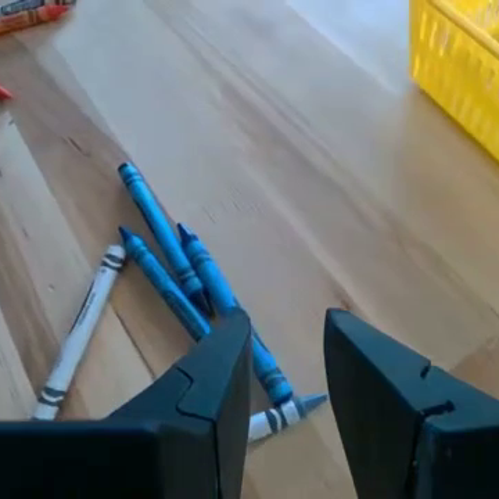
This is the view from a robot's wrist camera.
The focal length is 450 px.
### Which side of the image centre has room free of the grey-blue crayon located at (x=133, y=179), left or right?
right

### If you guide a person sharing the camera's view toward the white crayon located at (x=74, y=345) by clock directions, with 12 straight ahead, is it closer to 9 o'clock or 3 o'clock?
9 o'clock

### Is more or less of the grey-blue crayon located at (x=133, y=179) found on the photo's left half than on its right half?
more

